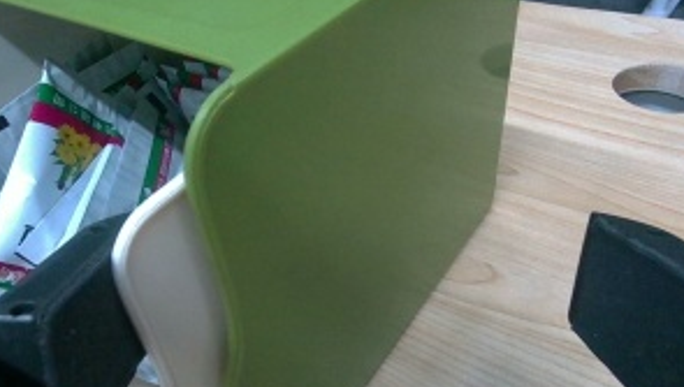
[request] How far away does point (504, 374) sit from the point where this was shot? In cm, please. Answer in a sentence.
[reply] From the lens, point (504, 374) is about 17.2 centimetres away.
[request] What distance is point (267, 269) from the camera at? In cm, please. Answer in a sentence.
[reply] The distance from the camera to point (267, 269) is 10.0 centimetres.
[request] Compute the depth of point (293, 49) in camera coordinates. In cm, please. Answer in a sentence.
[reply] The distance from the camera to point (293, 49) is 8.4 centimetres.
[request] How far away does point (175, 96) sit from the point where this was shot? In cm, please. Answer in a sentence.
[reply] From the lens, point (175, 96) is about 17.4 centimetres away.
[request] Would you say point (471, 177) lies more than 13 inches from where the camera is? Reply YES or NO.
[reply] NO
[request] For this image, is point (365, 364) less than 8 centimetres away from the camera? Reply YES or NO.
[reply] NO
